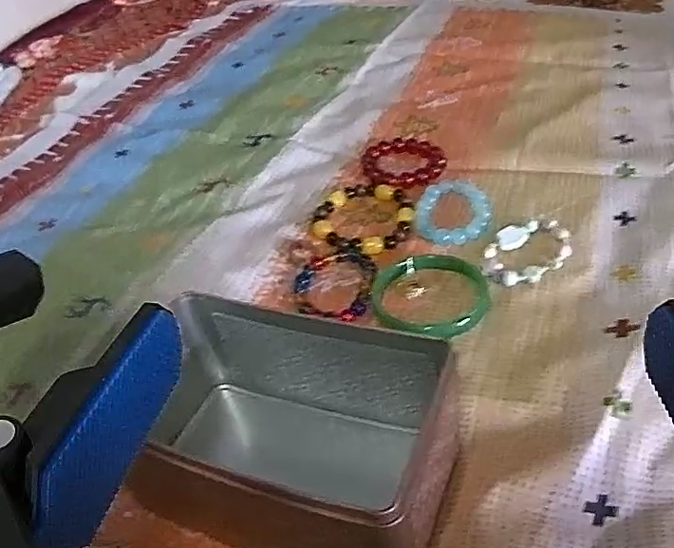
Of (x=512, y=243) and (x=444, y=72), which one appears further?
(x=444, y=72)

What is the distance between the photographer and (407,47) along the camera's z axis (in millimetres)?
671

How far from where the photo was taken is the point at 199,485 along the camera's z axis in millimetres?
215

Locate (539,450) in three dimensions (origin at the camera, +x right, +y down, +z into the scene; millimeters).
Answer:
(92, 88, 259)

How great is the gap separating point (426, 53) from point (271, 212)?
327 millimetres

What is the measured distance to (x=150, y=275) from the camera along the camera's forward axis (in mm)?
403

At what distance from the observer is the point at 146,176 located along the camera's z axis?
52.0cm

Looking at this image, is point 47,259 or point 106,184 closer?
point 47,259

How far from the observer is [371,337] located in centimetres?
25.7

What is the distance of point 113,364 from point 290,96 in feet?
1.804

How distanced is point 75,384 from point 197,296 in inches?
7.99

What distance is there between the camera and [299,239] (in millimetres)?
422

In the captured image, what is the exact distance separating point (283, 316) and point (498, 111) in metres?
0.355

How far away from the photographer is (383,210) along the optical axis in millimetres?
443

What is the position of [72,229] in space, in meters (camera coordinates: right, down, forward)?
(-0.228, -0.029, 0.467)

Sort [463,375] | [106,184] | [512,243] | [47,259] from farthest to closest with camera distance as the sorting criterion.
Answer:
[106,184] > [47,259] > [512,243] > [463,375]

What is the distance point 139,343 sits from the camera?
103mm

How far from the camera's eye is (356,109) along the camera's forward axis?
0.570 metres

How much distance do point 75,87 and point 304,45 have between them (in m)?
0.329

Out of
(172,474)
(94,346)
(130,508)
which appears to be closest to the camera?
(172,474)

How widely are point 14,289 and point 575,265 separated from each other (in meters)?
0.326

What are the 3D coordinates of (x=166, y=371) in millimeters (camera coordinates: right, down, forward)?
(-34, 20, 113)

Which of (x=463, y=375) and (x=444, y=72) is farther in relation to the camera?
(x=444, y=72)
